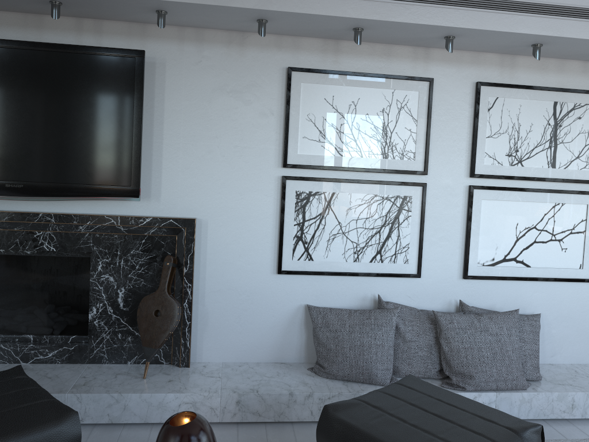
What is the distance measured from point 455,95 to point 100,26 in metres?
1.89

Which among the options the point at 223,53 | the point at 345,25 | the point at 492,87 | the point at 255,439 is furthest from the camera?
the point at 492,87

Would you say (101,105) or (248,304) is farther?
(248,304)

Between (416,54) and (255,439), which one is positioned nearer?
(255,439)

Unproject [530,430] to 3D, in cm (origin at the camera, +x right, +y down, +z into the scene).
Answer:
(77, 75, 167)

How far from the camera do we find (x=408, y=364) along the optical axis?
8.55 ft

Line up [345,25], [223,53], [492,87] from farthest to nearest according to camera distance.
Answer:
[492,87] > [223,53] > [345,25]

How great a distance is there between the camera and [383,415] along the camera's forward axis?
5.65 ft

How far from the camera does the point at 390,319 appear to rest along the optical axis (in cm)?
259

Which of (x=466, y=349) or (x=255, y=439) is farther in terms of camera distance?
(x=466, y=349)

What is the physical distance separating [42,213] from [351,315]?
1620 millimetres

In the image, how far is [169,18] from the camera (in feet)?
8.06

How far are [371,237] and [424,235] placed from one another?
1.01 feet

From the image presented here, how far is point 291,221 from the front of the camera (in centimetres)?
270

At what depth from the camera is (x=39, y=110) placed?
242 cm

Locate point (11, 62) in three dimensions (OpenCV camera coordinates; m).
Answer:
(-1.33, -0.65, 2.39)

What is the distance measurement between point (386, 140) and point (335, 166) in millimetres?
314

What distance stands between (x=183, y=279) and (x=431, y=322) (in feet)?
4.30

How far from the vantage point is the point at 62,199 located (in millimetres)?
2453

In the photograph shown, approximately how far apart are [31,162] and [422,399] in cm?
202

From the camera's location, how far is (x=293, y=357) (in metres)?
2.76

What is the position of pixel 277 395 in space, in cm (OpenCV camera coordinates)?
(-8, 90, 236)

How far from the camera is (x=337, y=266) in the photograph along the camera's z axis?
274cm
